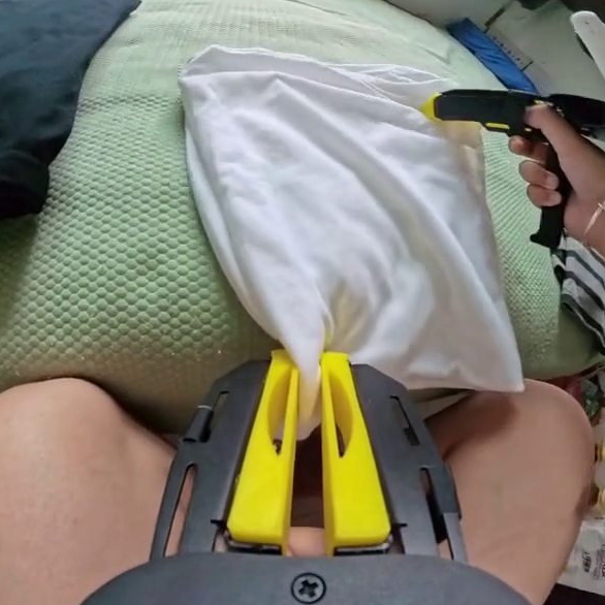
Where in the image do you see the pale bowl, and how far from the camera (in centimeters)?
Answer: pale bowl not found
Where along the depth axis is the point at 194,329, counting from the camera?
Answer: 17.1cm
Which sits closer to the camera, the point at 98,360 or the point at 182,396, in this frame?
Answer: the point at 98,360
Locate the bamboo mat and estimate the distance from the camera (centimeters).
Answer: not in frame
